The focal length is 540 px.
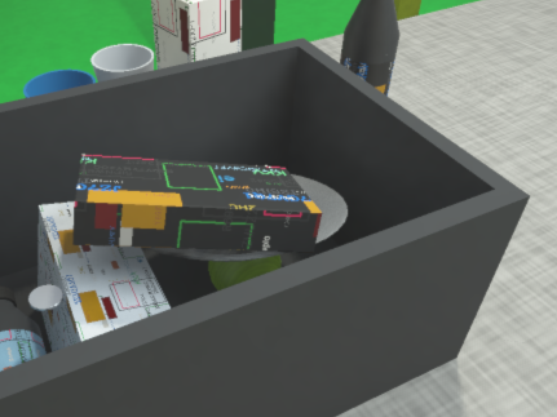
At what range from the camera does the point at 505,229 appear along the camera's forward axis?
0.36m

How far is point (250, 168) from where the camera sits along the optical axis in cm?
39.7

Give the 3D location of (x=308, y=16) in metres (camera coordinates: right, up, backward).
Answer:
(0.147, 0.995, -2.802)

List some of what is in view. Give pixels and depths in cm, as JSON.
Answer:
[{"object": "coin", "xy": [45, 297], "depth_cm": 34.3}, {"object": "box", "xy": [191, 205], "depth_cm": 31.8}]

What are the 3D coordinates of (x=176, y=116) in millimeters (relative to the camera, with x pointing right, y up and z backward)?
(-92, 83, -477)

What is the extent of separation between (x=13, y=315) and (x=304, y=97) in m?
0.32

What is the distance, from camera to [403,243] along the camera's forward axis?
311 mm

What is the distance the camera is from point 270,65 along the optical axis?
0.50m

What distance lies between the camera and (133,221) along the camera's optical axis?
311mm

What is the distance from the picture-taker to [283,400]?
0.35 meters

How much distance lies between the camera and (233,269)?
0.44 meters

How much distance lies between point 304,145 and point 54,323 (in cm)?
28.8

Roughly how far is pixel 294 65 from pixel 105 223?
0.27 metres

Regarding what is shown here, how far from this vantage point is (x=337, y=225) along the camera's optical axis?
1.287 ft
